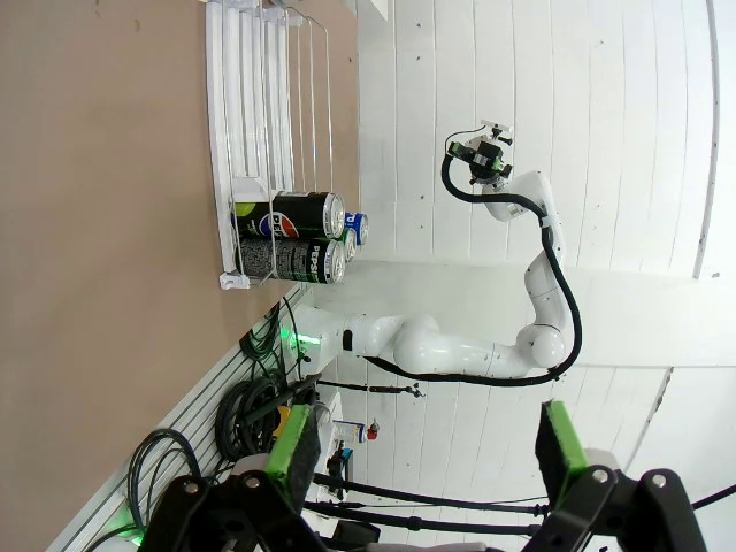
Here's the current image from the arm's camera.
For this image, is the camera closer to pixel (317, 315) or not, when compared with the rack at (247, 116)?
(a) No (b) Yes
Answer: a
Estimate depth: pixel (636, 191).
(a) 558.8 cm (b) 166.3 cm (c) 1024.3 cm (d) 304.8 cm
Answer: b
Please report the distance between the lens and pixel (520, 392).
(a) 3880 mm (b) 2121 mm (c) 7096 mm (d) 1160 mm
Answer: b
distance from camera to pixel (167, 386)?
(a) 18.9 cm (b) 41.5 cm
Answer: b
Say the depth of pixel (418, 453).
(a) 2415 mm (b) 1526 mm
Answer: a
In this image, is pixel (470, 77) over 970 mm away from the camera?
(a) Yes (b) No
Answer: a
